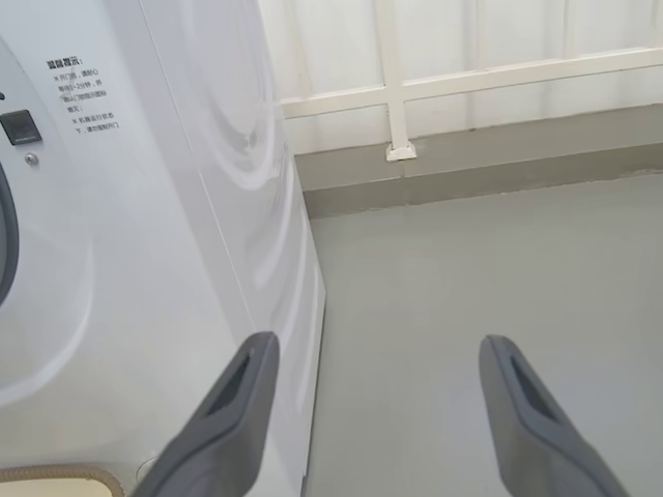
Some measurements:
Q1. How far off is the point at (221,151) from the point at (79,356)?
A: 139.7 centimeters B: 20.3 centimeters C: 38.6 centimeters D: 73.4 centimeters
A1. B

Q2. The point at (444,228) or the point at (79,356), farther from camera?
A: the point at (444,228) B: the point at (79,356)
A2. A

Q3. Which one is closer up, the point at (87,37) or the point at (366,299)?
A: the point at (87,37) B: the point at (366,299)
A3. A

